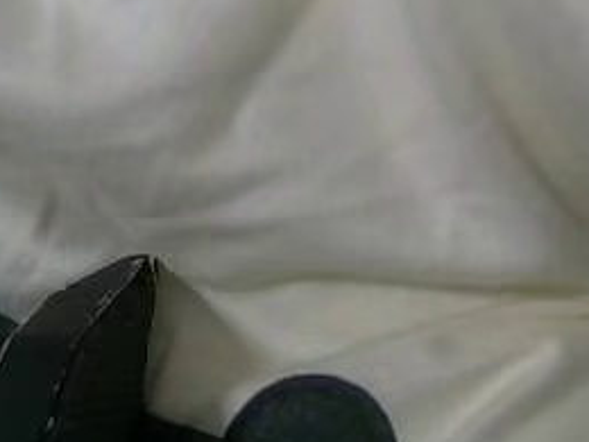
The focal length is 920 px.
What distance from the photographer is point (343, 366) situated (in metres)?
0.099

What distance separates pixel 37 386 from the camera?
9.4 cm

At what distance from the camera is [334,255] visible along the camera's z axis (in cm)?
10.1

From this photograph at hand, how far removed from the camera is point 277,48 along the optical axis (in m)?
0.092

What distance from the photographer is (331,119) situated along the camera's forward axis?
3.72 inches

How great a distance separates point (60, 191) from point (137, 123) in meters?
0.013

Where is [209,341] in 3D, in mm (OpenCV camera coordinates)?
(-9, 13, 101)

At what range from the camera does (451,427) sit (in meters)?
0.101

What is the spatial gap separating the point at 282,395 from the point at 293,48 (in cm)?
3.6

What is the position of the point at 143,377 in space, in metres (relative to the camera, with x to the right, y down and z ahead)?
(-0.016, 0.016, 0.099)

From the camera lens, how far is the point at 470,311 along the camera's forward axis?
9.4 centimetres

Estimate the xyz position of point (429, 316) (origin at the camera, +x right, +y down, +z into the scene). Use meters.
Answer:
(0.014, 0.010, 0.096)

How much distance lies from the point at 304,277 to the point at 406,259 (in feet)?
0.036

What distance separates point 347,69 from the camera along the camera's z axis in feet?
0.302

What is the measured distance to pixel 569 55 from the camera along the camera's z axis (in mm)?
87

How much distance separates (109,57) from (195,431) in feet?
0.128
